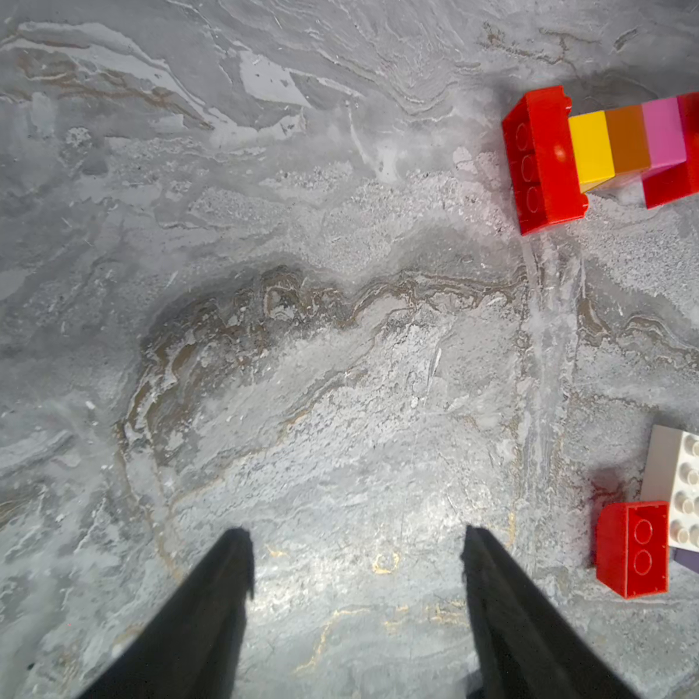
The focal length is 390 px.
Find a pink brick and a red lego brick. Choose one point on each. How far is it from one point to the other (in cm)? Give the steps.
Pink brick: at (661, 112), depth ≈ 20.3 cm
Red lego brick: at (634, 557), depth ≈ 22.1 cm
Difference in the image plane ≈ 22.6 cm
Depth difference = 22.1 − 20.3 = 1.8 cm
Distance = √(difference in the image plane² + depth difference²) = √(22.6² + 1.8²) = 22.7 cm
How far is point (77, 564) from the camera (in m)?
0.165
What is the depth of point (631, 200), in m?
0.251
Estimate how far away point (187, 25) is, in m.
0.180
